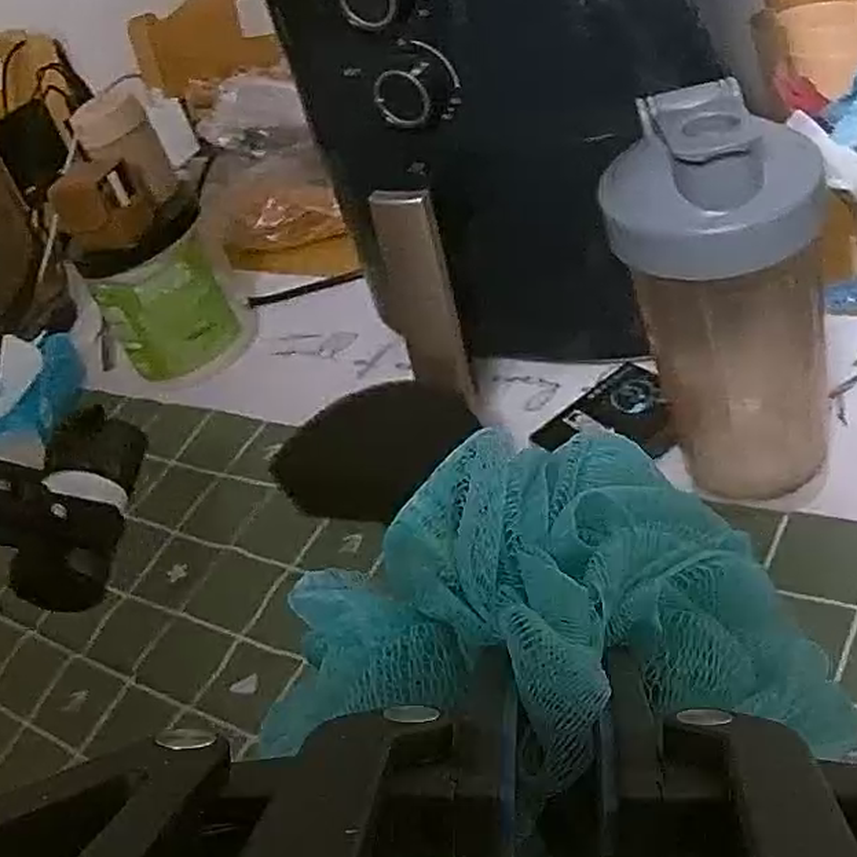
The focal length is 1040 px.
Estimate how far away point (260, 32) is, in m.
0.955
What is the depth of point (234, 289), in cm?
67.4
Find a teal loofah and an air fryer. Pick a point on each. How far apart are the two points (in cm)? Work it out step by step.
Teal loofah: at (570, 552), depth ≈ 15.0 cm
Air fryer: at (471, 55), depth ≈ 45.0 cm
Offset across the image ≈ 19.0 cm
Depth offset = 45.0 - 15.0 = 30.0 cm
Total distance = sqrt(offset across the image^2 + depth offset^2) = sqrt(19.0^2 + 30.0^2) = 35.5 cm
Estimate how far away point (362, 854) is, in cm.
7.6
